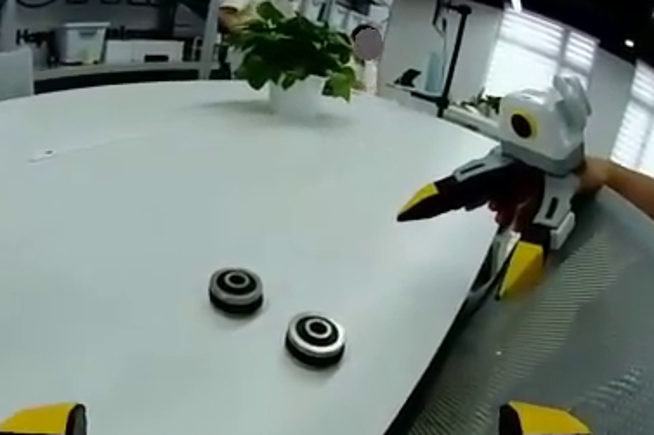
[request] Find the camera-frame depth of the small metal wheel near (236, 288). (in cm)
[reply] 27.5 centimetres
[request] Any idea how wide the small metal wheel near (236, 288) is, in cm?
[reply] 4.1 centimetres
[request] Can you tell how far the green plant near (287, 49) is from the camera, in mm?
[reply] 825 millimetres
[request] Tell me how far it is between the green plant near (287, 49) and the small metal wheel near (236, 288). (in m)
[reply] 0.754 metres
